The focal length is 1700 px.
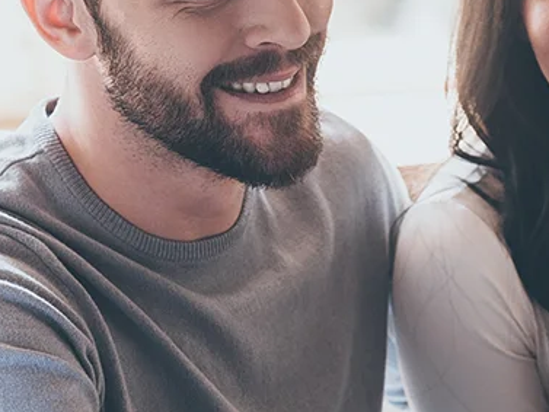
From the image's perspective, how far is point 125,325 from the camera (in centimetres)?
138

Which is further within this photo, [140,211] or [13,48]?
[13,48]

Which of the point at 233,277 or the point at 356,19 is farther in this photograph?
the point at 356,19

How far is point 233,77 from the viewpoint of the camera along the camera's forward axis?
4.69 feet

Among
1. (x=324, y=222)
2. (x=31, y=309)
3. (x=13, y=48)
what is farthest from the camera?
(x=13, y=48)

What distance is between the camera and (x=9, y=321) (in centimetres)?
126

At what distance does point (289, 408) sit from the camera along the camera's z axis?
4.88 ft

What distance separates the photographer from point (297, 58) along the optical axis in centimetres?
146

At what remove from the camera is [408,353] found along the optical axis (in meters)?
1.59

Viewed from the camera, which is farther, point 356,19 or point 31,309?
point 356,19

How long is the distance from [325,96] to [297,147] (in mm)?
1670

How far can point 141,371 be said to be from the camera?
138 centimetres

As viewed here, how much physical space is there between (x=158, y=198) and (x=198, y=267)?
2.6 inches

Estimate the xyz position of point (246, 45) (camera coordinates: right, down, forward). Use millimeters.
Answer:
(-23, -133, 1421)

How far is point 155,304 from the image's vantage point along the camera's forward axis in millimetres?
1402

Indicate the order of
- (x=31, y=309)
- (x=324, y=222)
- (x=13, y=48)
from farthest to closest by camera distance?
(x=13, y=48), (x=324, y=222), (x=31, y=309)

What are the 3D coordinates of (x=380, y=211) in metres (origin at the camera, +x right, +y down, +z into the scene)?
(0.10, 0.01, 1.67)

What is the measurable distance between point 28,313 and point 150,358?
147 mm

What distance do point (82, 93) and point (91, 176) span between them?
74 millimetres

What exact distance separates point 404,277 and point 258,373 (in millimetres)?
203

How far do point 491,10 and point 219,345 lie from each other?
0.47m

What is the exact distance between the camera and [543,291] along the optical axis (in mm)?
1604

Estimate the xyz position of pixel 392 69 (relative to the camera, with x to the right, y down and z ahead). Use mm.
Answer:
(219, -255, 3156)
